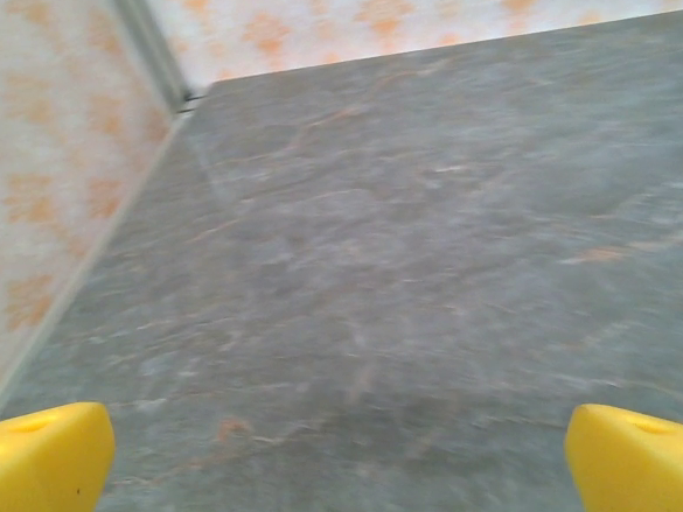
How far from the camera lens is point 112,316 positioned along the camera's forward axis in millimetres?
334

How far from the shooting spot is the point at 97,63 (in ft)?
1.631

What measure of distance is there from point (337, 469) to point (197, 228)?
234mm

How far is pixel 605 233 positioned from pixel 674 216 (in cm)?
4.2

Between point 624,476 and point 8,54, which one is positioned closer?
point 624,476

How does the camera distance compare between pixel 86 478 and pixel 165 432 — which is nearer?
pixel 86 478

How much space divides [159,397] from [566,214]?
285 millimetres

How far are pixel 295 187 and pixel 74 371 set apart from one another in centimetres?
21.5

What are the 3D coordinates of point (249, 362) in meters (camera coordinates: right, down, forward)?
(-0.057, 0.065, 0.281)

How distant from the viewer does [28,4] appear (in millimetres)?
417

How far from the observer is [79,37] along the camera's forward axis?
1.557 ft

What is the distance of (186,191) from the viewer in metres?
0.422

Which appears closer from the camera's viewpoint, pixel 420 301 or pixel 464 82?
pixel 420 301

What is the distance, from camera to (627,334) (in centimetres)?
24.0

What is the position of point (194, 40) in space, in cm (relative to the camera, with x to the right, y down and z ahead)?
(-18.4, -27.0, 56.8)

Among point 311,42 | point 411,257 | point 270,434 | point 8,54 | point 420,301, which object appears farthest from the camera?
point 311,42

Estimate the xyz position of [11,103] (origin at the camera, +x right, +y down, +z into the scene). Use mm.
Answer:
(-292, -135, 397)

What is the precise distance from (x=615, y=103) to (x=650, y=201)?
0.117 metres

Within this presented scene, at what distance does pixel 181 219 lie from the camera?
394 millimetres

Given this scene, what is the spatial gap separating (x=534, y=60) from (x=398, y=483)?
40.5 centimetres

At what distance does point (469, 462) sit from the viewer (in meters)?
0.216

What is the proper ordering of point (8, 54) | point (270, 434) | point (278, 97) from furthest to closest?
point (278, 97), point (8, 54), point (270, 434)

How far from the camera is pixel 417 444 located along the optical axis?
0.742ft
